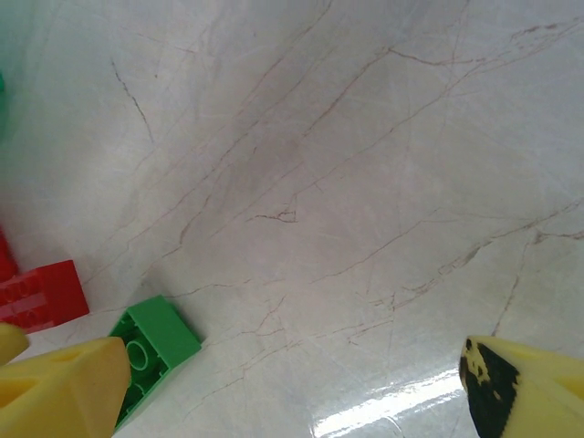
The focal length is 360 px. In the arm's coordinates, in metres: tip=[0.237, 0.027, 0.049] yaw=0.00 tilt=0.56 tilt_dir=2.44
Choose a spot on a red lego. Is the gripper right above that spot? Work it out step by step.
Red lego: pixel (41, 298)
Going straight down, the gripper lands at: (342, 305)
Gap right in the picture ≈ -0.152 m
Gap up in the picture ≈ -0.013 m
Picture right, in the arm's axes = (cos(yaw), sin(yaw)) = (cos(0.00), sin(0.00)) = (1.000, 0.000)
Picture up, in the arm's axes = (-sin(yaw), cos(yaw)) = (0.000, 1.000)
Move = gap right × picture right + gap up × picture up = -0.152 × (1.000, 0.000) + (-0.013) × (0.000, 1.000) = (-0.152, -0.013) m
Goal = tip + move = (0.237, 0.027) + (-0.152, -0.013) = (0.085, 0.014) m
Length of the move = √((-0.152)² + (-0.013)²) = 0.153 m
Lined up (within 0.02 m)? 0.153 ≥ 0.02, so no
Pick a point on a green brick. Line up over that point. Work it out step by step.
Green brick: pixel (159, 341)
Going straight down, the gripper lands at: (342, 305)
Gap right in the picture ≈ -0.071 m
Gap up in the picture ≈ -0.019 m
Picture right, in the arm's axes = (cos(yaw), sin(yaw)) = (cos(0.00), sin(0.00)) = (1.000, 0.000)
Picture up, in the arm's axes = (-sin(yaw), cos(yaw)) = (0.000, 1.000)
Move = gap right × picture right + gap up × picture up = -0.071 × (1.000, 0.000) + (-0.019) × (0.000, 1.000) = (-0.071, -0.019) m
Goal = tip + move = (0.237, 0.027) + (-0.071, -0.019) = (0.166, 0.008) m
Length of the move = √((-0.071)² + (-0.019)²) = 0.073 m
Already lined up (within 0.02 m)? 0.073 ≥ 0.02, so no
